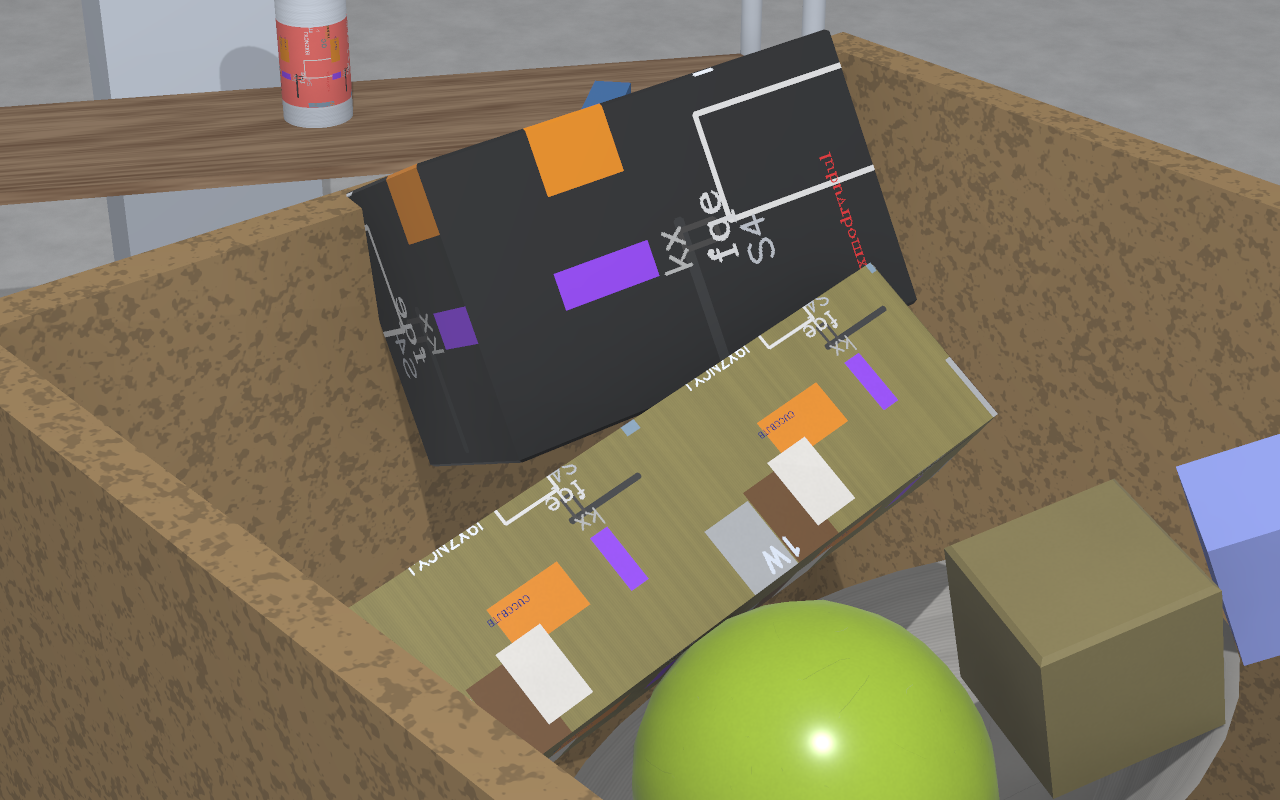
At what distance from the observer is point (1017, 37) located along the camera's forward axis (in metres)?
3.114

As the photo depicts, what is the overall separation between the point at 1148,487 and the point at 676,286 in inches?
6.39

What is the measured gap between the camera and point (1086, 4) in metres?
3.246

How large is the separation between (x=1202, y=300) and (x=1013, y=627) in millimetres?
150

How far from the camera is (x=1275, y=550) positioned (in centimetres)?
47.7

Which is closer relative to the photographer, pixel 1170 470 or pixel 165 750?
pixel 165 750

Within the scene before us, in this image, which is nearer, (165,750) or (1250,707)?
(165,750)

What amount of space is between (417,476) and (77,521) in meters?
0.157

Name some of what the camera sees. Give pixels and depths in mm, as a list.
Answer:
- cube (1087, 636): 443 mm

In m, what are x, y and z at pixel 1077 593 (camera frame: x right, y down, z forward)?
(0.093, 0.041, 0.453)

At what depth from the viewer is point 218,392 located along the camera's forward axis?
0.522 meters

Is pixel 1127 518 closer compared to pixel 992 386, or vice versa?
pixel 1127 518

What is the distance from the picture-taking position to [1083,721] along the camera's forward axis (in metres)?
0.454

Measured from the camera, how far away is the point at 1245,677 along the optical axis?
23.24 inches

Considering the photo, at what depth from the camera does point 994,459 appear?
25.11 inches

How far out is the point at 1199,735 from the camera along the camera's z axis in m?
0.478

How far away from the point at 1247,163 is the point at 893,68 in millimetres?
2209

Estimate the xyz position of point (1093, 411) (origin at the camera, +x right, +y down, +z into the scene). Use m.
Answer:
(0.128, 0.003, 0.601)
